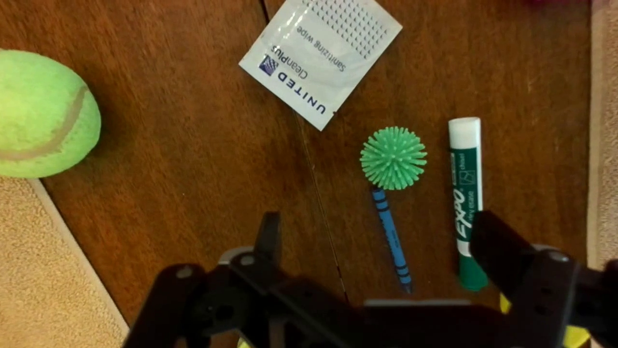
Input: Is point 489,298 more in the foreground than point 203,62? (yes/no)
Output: No
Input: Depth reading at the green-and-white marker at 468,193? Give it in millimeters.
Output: Looks like 229 millimeters.
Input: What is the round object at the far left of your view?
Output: A tennis ball
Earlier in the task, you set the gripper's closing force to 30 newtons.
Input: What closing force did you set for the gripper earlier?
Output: 30 newtons
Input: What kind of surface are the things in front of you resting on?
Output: A brown wooden surface
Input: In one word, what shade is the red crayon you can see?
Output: Blue
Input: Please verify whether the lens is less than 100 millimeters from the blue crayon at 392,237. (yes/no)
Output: No
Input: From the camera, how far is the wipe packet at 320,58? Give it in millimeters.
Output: It's about 215 millimeters away.
